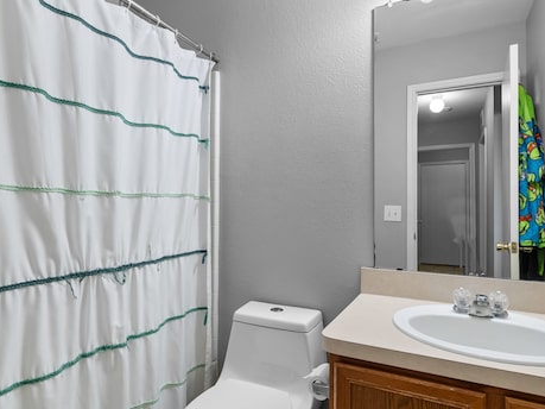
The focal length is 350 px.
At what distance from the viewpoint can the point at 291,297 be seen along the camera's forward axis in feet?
5.54

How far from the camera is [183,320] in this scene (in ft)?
5.33

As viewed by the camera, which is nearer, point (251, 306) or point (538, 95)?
point (538, 95)

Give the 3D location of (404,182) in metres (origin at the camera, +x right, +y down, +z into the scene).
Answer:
(0.55, -0.09, 1.51)

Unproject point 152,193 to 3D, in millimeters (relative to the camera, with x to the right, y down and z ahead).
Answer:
(-502, -45, 1456)

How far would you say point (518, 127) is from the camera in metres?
1.34

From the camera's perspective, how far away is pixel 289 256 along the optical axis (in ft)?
5.58

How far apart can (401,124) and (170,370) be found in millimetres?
1476

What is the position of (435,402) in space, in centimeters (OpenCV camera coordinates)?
(41, 50, 88)

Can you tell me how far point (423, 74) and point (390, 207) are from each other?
0.56 meters

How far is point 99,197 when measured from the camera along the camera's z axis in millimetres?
1237

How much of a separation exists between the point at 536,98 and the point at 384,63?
1.85 feet

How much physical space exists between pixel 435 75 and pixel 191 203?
1197 mm

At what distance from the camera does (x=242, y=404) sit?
1.35m

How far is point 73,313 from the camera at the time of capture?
3.72ft

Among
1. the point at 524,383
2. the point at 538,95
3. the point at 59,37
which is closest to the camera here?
the point at 524,383

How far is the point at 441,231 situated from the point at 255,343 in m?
0.92

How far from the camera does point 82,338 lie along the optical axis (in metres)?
1.17

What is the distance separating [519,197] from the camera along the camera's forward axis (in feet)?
4.38

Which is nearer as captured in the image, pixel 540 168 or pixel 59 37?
pixel 59 37

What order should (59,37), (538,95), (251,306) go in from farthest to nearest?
1. (251,306)
2. (538,95)
3. (59,37)

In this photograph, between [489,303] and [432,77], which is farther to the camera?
[432,77]

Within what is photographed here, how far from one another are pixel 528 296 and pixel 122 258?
1.48m
